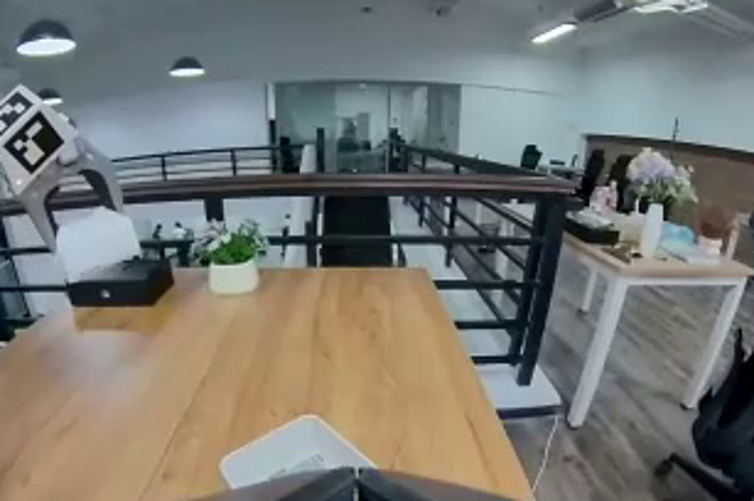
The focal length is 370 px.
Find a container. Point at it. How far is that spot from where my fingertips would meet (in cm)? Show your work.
Where the fingertips would meet: at (337, 467), depth ≈ 10.7 cm
Container: at (298, 450), depth ≈ 41.7 cm
Ahead = object depth - fingertip depth = 41.7 - 10.7 = 31.0 cm
Right of the fingertips ≈ -6.7 cm
Down from the fingertips ≈ 13.4 cm
Straight-line distance = √(ahead² + right² + down²) = √(31.0² + (-6.7)² + 13.4²) = 34.4 cm
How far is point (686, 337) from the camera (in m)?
2.08
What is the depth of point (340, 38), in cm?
516.6
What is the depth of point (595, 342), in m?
1.28
